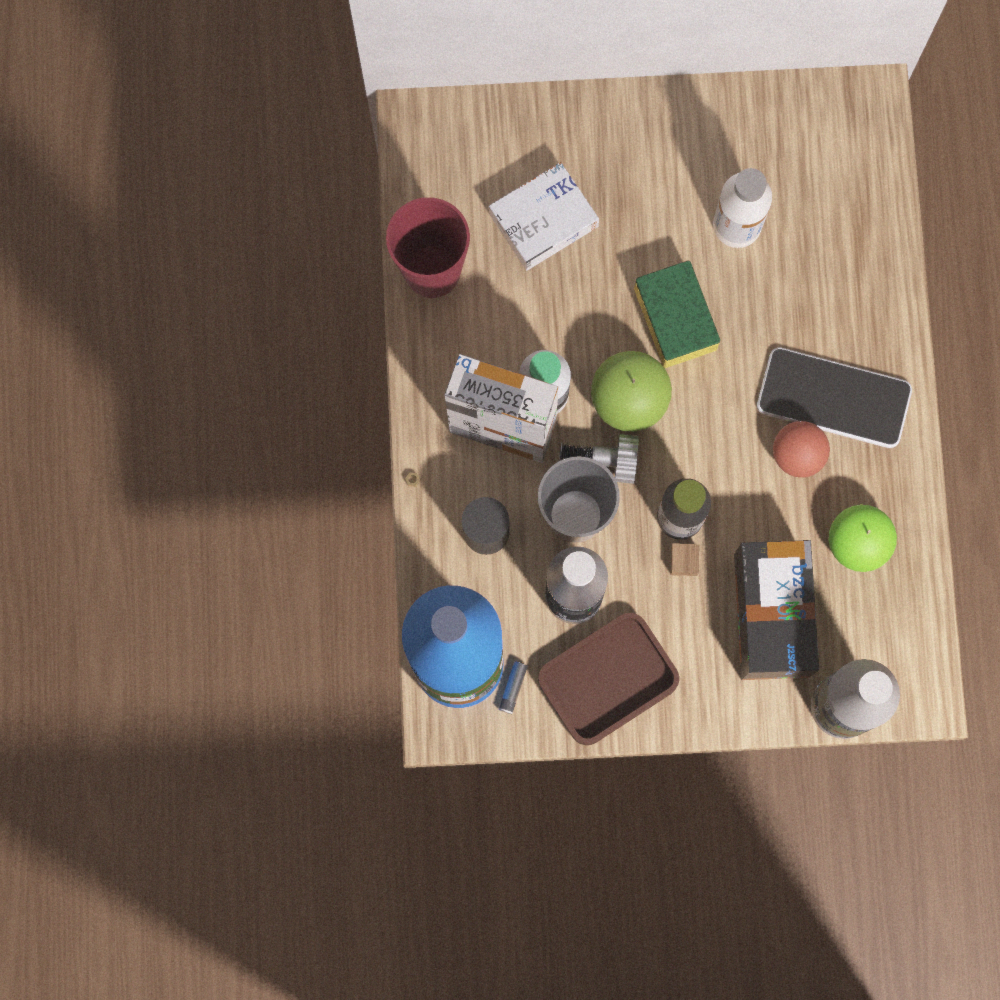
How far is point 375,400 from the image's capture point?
276.0 cm

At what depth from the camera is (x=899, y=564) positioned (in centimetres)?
210.1

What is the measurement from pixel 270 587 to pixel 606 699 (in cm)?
75.9

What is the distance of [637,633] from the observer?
2087mm

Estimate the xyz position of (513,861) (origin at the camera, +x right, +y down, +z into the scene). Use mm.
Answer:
(17, 452, 2650)

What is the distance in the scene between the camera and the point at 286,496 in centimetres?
273.7

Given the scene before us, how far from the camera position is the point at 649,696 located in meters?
2.075

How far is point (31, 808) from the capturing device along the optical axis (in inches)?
104.98

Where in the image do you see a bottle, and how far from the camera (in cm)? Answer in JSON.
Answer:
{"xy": [683, 508], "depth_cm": 199.6}

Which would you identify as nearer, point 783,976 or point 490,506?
point 490,506

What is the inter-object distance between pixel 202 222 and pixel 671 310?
91.2 cm

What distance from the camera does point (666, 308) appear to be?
2113mm

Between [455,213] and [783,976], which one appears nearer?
[455,213]

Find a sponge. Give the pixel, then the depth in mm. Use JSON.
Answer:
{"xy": [677, 314], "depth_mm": 2112}

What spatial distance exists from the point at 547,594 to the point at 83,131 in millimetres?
1159

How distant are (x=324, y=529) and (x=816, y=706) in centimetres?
88.7

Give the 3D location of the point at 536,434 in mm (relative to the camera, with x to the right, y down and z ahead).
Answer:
(34, -62, 1999)

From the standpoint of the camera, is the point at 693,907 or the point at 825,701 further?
the point at 693,907

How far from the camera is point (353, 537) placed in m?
2.727
